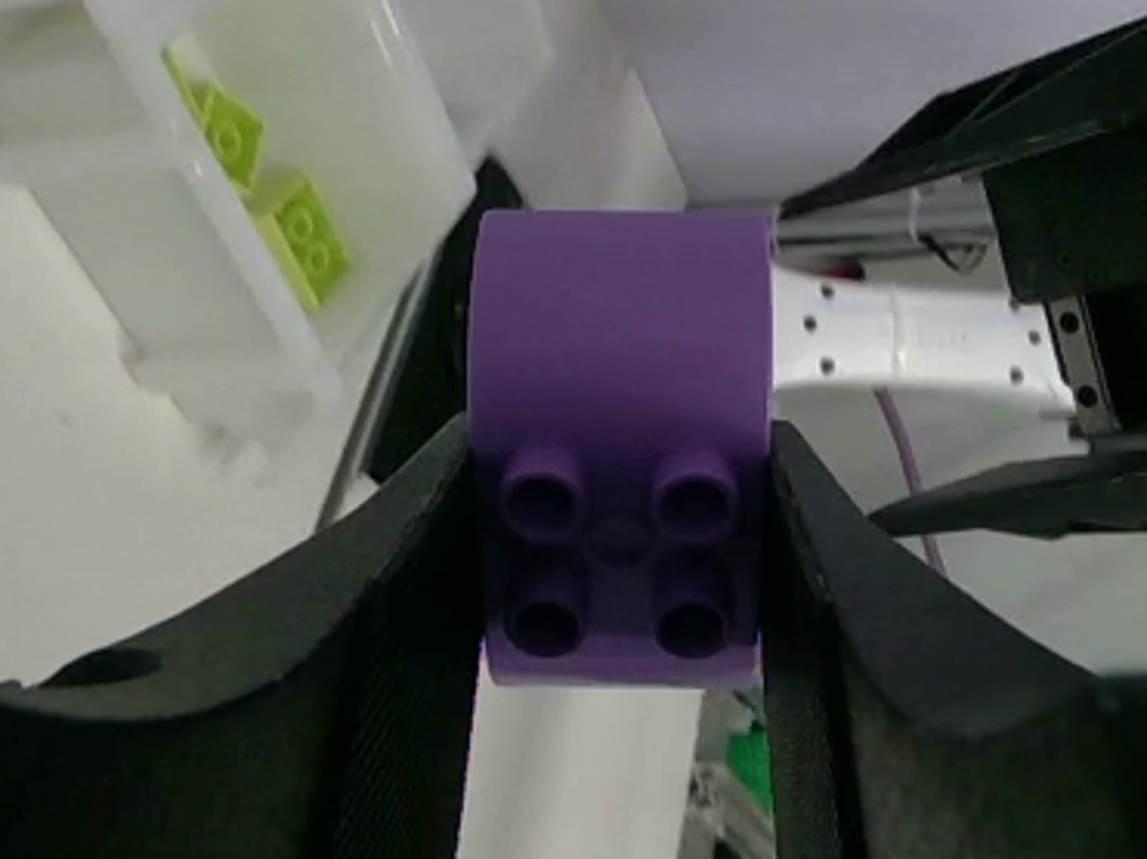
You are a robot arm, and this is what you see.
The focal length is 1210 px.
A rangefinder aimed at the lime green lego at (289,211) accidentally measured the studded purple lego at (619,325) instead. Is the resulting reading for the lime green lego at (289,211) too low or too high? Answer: too low
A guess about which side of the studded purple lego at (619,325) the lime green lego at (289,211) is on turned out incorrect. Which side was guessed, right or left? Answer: right
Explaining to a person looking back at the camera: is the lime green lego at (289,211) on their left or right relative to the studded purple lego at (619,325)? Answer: right
